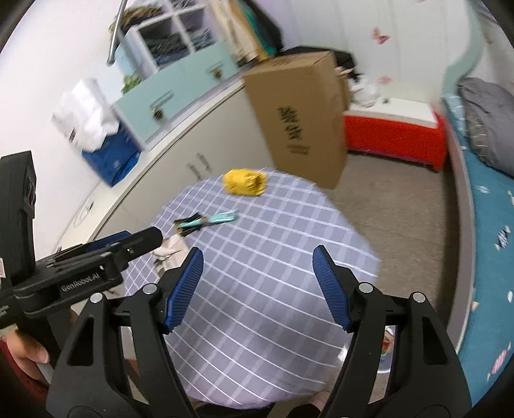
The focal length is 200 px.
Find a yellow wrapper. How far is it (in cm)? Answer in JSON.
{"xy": [245, 182], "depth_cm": 45.0}
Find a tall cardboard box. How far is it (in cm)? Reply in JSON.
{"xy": [293, 92], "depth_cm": 86.9}
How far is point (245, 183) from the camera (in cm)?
44.9
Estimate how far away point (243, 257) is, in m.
0.375
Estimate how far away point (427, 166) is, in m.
1.074
